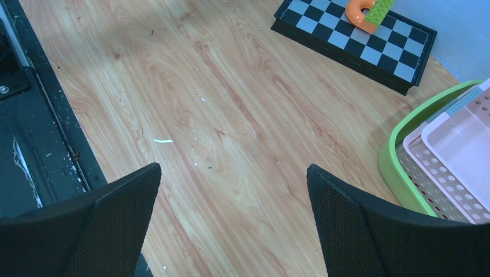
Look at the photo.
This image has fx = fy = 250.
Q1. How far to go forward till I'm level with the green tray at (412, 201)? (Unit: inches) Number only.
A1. 3.4

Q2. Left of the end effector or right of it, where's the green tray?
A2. right

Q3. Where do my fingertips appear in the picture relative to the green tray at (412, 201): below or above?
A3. above

